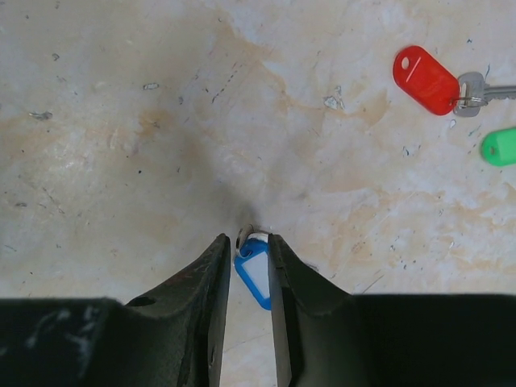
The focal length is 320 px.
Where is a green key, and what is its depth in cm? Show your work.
Position in the image: (500, 147)
Endpoints: (498, 131), (498, 166)
Span in pixels = 166 - 131 = 35 px
True span ≈ 2.2 cm
Distance from the camera = focal length × true span / span in pixels = 320 × 2.2 / 35 = 20.1 cm
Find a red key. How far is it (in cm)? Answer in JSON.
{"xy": [426, 79], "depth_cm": 17.0}
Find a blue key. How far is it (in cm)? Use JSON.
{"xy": [254, 274], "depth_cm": 16.9}
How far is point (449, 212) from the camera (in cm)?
20.7
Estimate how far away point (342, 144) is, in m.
0.17
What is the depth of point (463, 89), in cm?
18.1
